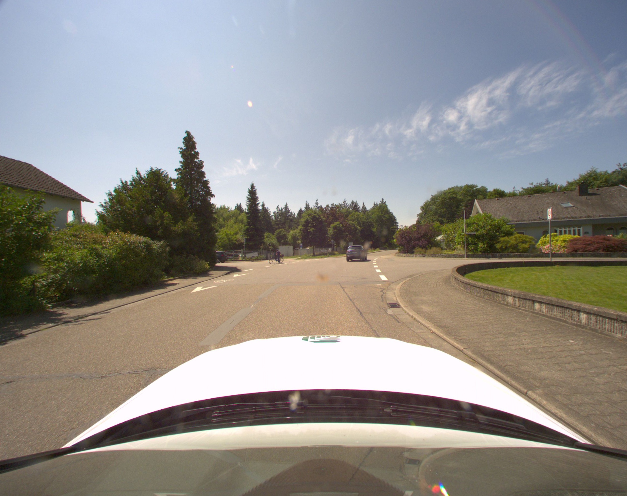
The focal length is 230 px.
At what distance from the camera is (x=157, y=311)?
20.5ft

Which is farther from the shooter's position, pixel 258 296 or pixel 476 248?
pixel 476 248

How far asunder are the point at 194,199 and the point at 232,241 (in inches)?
823

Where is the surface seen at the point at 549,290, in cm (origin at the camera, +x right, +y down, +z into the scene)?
(672, 126, 680)

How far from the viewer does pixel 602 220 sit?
2264 cm

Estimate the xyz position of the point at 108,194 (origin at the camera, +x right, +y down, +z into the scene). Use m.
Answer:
(-12.92, -3.19, 14.45)

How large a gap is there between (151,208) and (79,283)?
9.51 m

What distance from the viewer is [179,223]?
15.8 metres

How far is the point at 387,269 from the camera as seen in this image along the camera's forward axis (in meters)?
14.5

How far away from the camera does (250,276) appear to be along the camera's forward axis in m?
13.2

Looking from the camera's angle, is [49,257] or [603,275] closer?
[49,257]

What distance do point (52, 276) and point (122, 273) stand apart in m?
1.79

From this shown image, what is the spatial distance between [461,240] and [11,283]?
31.5 metres

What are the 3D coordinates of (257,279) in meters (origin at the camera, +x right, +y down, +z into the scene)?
(-3.15, 1.66, 12.13)

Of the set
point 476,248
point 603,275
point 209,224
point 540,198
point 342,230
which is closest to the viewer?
point 603,275

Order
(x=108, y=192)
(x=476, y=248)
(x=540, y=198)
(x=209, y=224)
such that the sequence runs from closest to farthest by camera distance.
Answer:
1. (x=108, y=192)
2. (x=209, y=224)
3. (x=476, y=248)
4. (x=540, y=198)

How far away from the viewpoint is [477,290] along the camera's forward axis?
6.32 meters

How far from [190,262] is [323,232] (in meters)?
32.6

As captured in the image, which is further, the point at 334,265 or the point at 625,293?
the point at 334,265

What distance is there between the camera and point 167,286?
1077cm

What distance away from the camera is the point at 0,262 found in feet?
20.1

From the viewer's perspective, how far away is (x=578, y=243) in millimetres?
20622

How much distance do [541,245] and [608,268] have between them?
1569cm
